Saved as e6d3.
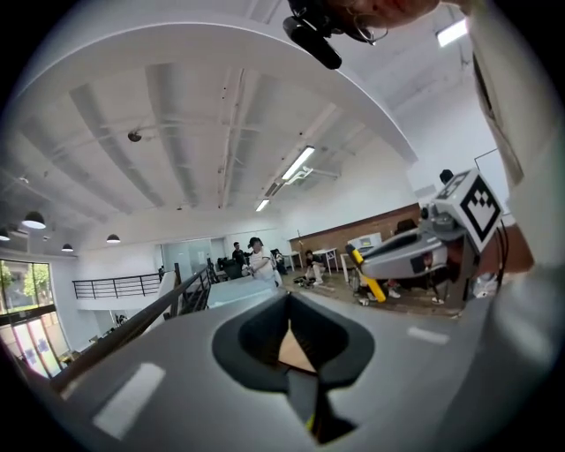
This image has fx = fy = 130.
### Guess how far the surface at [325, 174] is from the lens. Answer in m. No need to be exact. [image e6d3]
3.3

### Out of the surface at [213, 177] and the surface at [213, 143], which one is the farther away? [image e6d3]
surface at [213, 177]

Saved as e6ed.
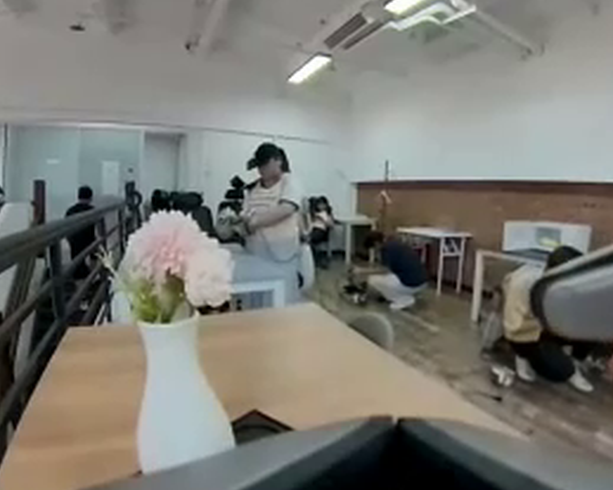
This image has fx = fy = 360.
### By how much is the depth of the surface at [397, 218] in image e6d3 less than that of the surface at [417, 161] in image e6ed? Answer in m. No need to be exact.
2.3

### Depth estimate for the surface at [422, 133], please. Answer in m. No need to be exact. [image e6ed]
4.6

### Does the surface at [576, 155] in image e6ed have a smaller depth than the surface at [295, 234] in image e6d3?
Yes

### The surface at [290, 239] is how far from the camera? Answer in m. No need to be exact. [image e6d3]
6.3

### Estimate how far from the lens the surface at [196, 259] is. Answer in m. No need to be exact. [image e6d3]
5.7

